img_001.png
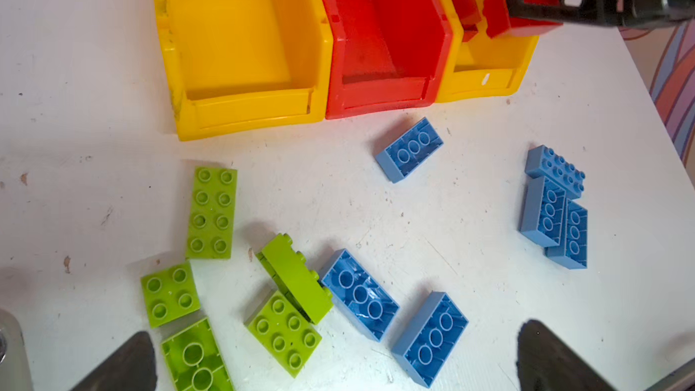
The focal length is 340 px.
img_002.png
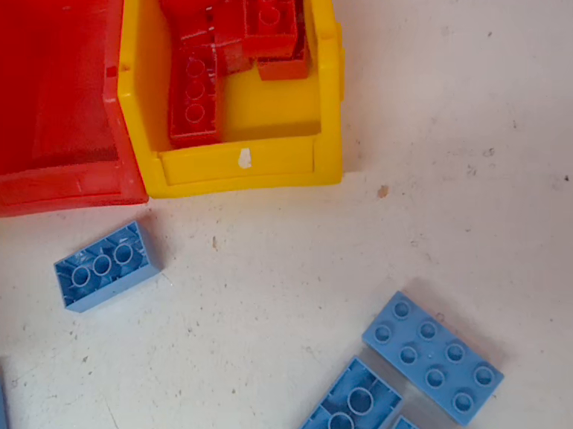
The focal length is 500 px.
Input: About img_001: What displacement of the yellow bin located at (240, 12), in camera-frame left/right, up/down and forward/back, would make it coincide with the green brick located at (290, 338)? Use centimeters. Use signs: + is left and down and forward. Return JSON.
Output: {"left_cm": -5.6, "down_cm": 25.4, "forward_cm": -8.5}
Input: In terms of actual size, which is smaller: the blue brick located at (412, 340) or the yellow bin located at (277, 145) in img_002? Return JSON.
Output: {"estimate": "blue brick"}
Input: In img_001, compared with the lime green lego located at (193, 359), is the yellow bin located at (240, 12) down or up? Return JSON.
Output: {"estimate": "up"}
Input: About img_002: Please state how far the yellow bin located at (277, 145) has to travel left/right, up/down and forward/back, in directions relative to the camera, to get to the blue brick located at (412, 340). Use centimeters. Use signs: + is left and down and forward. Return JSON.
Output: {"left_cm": -6.9, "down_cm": 10.1, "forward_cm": -2.2}
